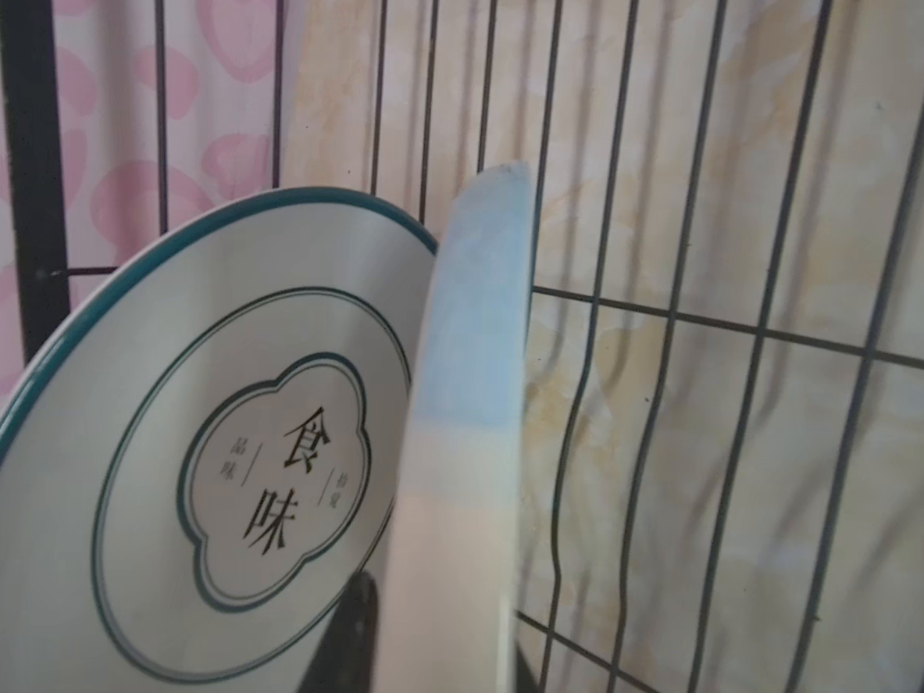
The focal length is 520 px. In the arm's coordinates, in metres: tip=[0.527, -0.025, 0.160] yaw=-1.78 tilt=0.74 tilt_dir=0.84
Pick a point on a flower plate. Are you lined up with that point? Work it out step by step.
Flower plate: at (137, 452)
Where the gripper would land, going straight down: (634, 398)
Gap right in the image ≈ -0.088 m
Gap up in the image ≈ 0.007 m (as if seen from straight overhead; perspective puts the point's pixel below the landing spot)
Image right, in the arm's axes = (cos(yaw), sin(yaw)) = (cos(-1.78), sin(-1.78)) = (-0.208, -0.978)
Image up, in the arm's axes = (-sin(yaw), cos(yaw)) = (0.978, -0.208)
Move = gap right × image right + gap up × image up = -0.088 × (-0.208, -0.978) + 0.007 × (0.978, -0.208) = (0.025, 0.085) m
Goal = tip + move = (0.527, -0.025) + (0.025, 0.085) = (0.552, 0.060) m
Length of the move = √(0.025² + 0.085²) = 0.089 m
Lined up (within 0.02 m)? 0.089 ≥ 0.02, so no
